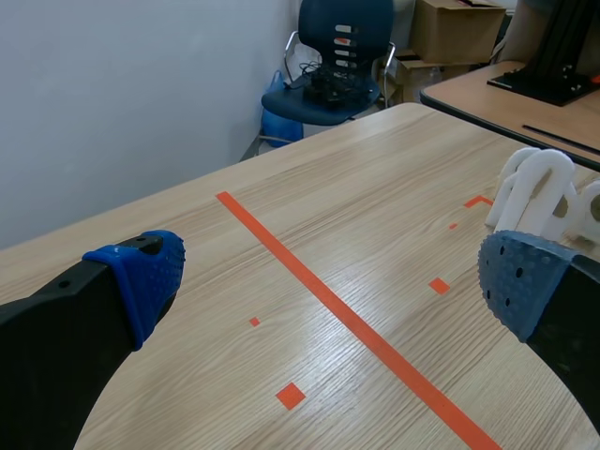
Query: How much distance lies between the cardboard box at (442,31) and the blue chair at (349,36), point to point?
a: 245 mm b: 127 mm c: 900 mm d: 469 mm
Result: c
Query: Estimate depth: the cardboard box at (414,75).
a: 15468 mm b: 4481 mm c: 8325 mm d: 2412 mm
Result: d
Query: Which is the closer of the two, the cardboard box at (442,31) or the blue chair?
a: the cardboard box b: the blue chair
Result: b
